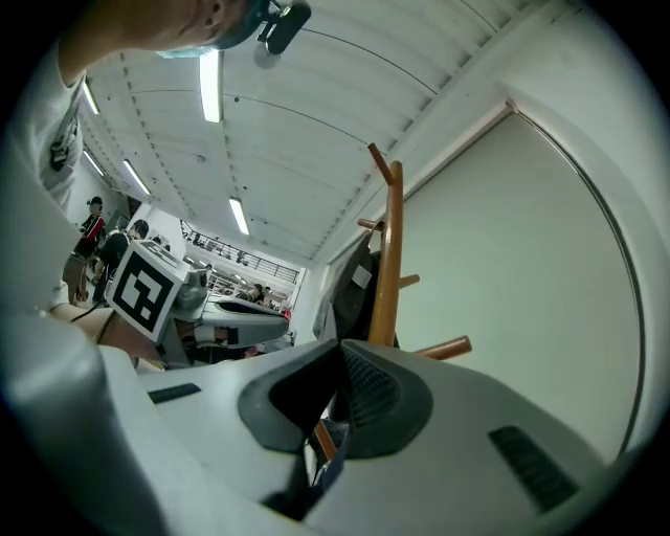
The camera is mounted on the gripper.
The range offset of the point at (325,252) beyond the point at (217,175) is 1.16 metres.
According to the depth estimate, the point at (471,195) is 0.70 metres from the camera.
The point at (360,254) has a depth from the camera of 0.25 metres.
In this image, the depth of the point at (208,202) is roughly 2.73 metres.
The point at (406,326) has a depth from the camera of 0.88 metres.
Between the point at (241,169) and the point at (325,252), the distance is 2.06 metres.
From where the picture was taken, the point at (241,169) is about 1.87 metres away.
